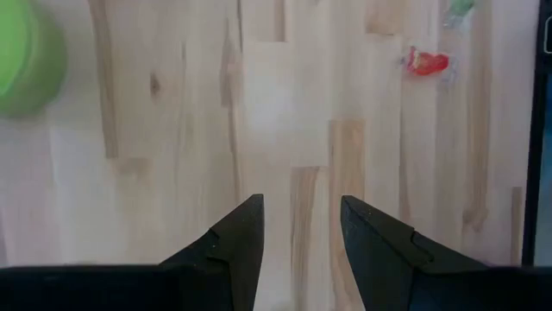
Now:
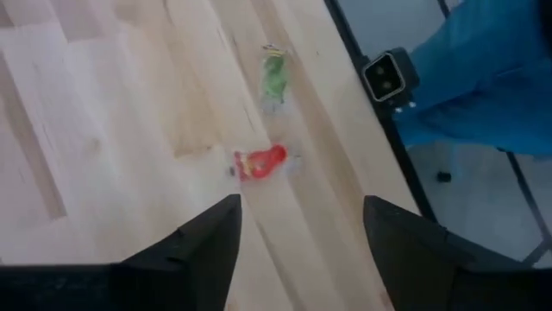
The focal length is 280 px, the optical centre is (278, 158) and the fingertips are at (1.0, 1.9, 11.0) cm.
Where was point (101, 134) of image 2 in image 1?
out of view
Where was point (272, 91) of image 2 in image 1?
[459, 7]
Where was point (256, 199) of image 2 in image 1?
[408, 92]
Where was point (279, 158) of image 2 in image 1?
[441, 67]
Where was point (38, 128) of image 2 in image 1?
out of view
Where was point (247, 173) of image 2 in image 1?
[415, 66]
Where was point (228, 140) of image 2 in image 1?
[408, 33]
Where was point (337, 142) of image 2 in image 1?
[491, 75]
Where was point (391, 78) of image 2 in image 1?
out of view
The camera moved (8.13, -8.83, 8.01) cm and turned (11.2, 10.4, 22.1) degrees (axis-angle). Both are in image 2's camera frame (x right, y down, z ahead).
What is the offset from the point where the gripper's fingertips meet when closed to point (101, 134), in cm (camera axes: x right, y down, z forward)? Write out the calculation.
Same point in image 1: out of view, so can't triangulate
Depth: about 22.6 cm
Right of the camera = (x - centre x) * depth / focal length = (101 - 278) * 22.6 / 280 = -14.3 cm
Down from the camera = (y - centre y) * depth / focal length = (134 - 158) * 22.6 / 280 = -1.9 cm
Offset = (right, down, depth) - fingertips = (-14.3, -1.9, 22.6) - (1.0, 1.9, 11.0) = (-15.3, -3.8, 11.6) cm
Would the fingertips close on that exact spot? no
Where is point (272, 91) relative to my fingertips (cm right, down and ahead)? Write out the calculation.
Same point in image 1: (459, 7)
Lens distortion: small
With the camera's turn undone = (459, 7) rotated by (-11.2, -10.4, -22.1) degrees = (335, 41)
Parallax in x = 335 - 272 = 63 px
Pixels from centre = 335 - 278 = 57 px
Depth = (focal length * move right - pixels from centre * move ahead) / parallax = (280 * 8.13 - 57 * 8.01) / 63 = (2276.4 - 456.57) / 63 = 1819.83 / 63 = 28.9 cm
Right of the camera = (x - centre x) * depth / focal length = (272 - 278) * 28.9 / 280 = -0.6 cm
Down from the camera = (y - centre y) * depth / focal length = (91 - 158) * 28.9 / 280 = -6.9 cm
Offset = (right, down, depth) - fingertips = (-0.6, -6.9, 28.9) - (1.0, 1.9, 11.0) = (-1.6, -8.8, 17.9) cm
Would the fingertips close on that exact spot? no
